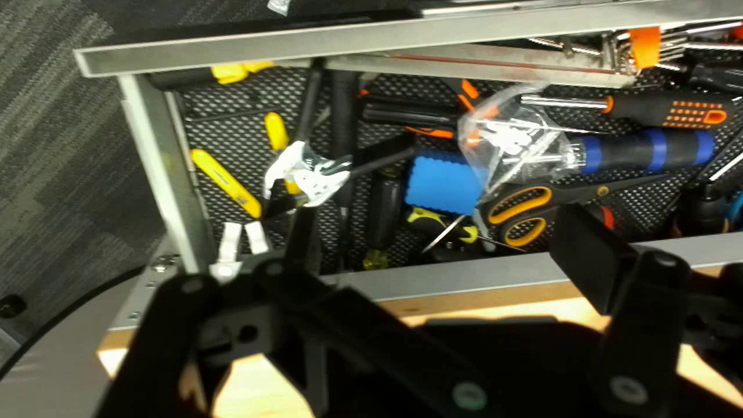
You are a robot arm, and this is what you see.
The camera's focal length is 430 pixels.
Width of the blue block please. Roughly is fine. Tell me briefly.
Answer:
Measured across, the blue block comes to 7 cm.
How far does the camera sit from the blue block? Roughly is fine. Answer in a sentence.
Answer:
The image puts the blue block at a depth of 39 cm.
